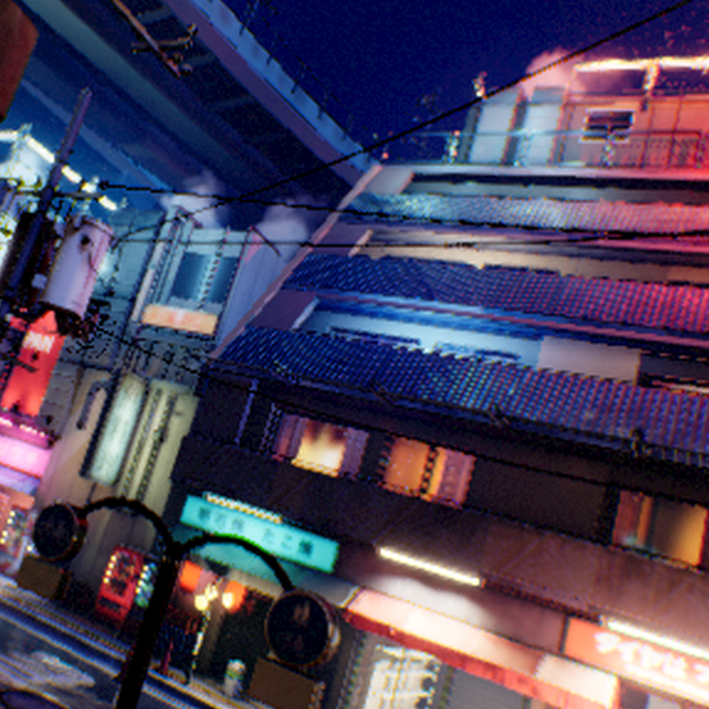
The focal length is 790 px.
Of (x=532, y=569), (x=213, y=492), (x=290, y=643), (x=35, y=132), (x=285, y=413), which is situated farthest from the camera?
(x=35, y=132)

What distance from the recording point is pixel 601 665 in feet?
54.1

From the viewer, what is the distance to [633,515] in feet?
59.4

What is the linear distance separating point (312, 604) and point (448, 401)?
40.6ft

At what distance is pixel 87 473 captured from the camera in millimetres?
22202

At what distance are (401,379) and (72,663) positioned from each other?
970cm

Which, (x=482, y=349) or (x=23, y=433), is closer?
(x=482, y=349)

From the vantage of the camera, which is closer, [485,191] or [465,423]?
[465,423]

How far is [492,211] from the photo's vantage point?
80.6ft

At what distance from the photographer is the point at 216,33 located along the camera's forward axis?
123 ft

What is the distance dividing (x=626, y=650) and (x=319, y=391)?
26.1 feet

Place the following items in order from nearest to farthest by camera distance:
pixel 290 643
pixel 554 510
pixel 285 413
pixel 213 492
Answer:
pixel 290 643 → pixel 554 510 → pixel 213 492 → pixel 285 413

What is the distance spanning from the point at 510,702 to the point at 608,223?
13098mm

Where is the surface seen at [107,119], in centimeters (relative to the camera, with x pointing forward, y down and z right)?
(4343, -1365, -1430)

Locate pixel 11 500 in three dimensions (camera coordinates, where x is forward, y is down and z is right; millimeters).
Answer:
(27994, 5488, -12896)

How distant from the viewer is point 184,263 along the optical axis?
2566 cm

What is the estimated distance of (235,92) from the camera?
4107 cm

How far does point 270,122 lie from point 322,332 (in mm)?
23673

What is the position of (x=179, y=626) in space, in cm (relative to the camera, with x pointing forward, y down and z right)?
(1953, 677, -445)

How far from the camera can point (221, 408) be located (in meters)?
20.0

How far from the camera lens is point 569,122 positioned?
2736 cm

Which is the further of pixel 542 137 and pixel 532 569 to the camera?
pixel 542 137

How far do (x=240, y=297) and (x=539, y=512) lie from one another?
11.4 metres
